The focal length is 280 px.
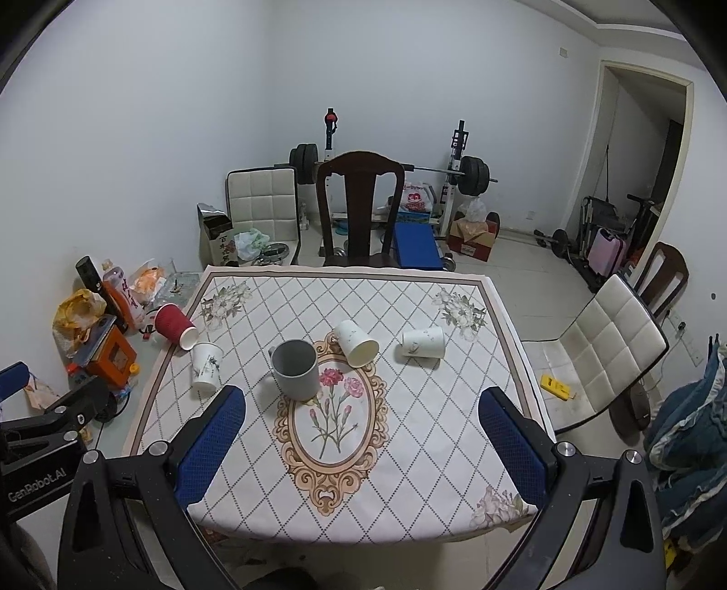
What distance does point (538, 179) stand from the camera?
227.7 centimetres

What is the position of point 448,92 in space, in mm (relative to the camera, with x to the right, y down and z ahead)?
(693, -1669, 1790)

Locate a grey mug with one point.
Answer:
(295, 368)

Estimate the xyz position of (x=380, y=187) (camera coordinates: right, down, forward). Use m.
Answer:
(0.149, -0.948, 2.345)

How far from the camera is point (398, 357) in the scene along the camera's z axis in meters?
0.61

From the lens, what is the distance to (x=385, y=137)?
6.833ft

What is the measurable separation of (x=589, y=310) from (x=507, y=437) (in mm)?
1185

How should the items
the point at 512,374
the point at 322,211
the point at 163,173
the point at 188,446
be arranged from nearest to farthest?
the point at 188,446
the point at 512,374
the point at 163,173
the point at 322,211

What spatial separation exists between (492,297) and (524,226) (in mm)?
2448

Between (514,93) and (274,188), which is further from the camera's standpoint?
(514,93)

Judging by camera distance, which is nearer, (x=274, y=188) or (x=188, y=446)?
(x=188, y=446)

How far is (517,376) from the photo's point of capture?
575 mm

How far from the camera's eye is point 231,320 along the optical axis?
2.198 ft

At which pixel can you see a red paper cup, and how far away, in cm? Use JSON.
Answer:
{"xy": [175, 326], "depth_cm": 55.6}

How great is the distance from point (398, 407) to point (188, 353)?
506 mm

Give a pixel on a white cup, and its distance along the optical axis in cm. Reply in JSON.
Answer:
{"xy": [207, 365], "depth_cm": 49.9}

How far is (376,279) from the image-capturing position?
2.678 feet

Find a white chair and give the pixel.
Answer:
(610, 345)

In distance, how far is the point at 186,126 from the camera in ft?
2.81

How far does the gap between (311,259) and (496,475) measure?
1.98m

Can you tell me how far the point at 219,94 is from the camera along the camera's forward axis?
3.373 ft
